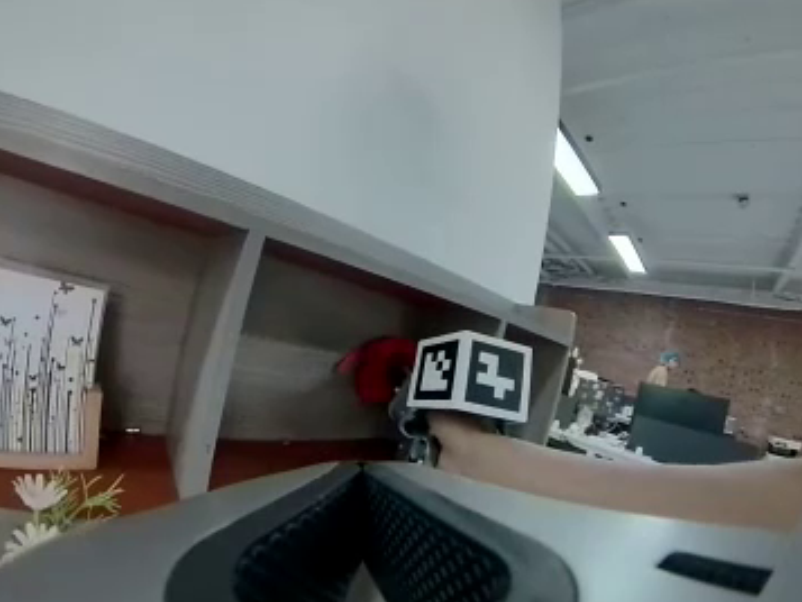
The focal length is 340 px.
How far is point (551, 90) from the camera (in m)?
0.741
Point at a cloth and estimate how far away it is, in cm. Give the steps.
Position in the image: (378, 367)
Edges: (354, 387), (415, 344)
Size in the image = sqrt((415 - 354)**2 + (387 - 344)**2) = 75 px
True size ~ 9.6 cm
Distance = focal length * true size / size in the image = 340 * 9.6 / 75 = 43.5 cm
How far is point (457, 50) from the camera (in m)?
0.505
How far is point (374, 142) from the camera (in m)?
0.419
